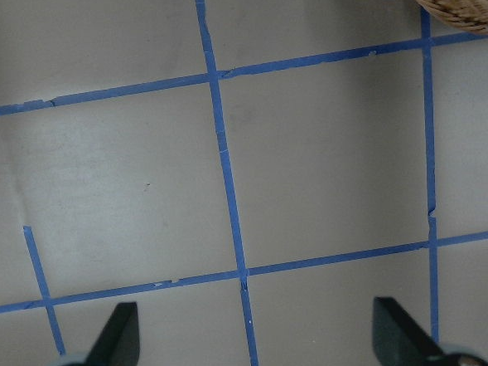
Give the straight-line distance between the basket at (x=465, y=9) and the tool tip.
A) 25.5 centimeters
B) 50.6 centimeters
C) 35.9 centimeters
C
